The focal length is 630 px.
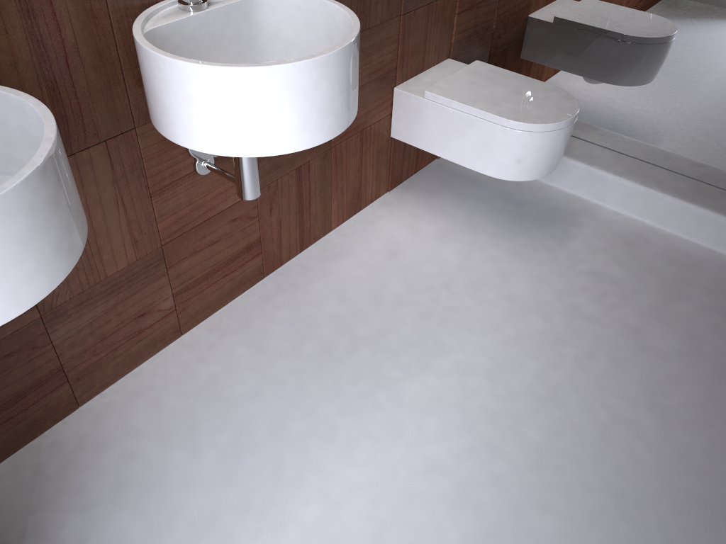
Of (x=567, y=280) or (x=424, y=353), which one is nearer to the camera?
(x=424, y=353)

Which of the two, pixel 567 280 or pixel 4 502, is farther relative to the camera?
pixel 567 280

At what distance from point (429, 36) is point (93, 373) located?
1448 mm

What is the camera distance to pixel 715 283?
198 centimetres

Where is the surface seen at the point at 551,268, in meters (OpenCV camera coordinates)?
(0.60, -0.01, 2.01)

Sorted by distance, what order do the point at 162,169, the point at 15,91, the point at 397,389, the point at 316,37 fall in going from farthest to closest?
the point at 397,389 → the point at 162,169 → the point at 316,37 → the point at 15,91

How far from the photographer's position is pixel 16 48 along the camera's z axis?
1.06 m

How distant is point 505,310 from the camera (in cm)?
186

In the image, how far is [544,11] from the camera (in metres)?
2.23

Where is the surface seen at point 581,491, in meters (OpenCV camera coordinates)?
(0.49, 0.50, 1.42)

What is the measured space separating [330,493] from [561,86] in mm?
1711

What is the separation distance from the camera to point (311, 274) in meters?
1.95

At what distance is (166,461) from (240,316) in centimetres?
48

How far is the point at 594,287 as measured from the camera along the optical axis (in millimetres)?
1944

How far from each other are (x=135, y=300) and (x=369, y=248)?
2.59 ft

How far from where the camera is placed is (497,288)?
1928mm

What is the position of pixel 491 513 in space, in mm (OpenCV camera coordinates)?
(281, 528, 1371)

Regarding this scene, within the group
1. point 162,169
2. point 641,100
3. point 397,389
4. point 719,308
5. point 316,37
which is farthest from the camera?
point 641,100

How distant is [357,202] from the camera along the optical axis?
2169 millimetres

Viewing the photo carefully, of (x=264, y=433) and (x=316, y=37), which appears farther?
(x=264, y=433)

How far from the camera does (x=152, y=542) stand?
1.30 m

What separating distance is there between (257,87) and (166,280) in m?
0.72

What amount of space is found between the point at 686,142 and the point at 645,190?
0.21 metres
